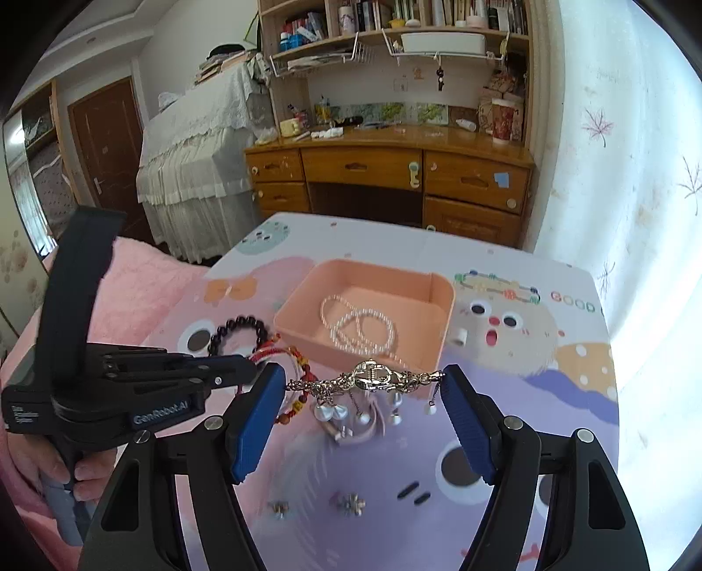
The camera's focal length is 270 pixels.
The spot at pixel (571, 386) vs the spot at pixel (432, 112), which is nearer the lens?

The spot at pixel (571, 386) is nearer.

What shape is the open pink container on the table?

It is a rectangle with rounded corners.

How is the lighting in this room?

Bright, soft indoor light

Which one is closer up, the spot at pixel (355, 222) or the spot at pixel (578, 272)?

The spot at pixel (578, 272), it seems.

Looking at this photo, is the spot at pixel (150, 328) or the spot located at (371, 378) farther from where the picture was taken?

My answer is the spot at pixel (150, 328).

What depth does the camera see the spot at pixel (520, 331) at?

Approximately 11.7in.

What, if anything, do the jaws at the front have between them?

They are holding a gold-toned chain-like piece of jewelry with a decorative centerpiece and small dangling beads.

